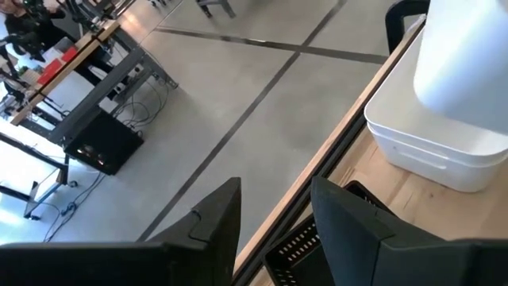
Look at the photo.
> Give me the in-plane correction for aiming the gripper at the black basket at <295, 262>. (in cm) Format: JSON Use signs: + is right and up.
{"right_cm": 4.5, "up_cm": -22.1}
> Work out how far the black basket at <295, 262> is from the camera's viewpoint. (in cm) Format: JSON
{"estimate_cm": 35.7}
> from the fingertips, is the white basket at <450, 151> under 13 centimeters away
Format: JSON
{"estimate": false}
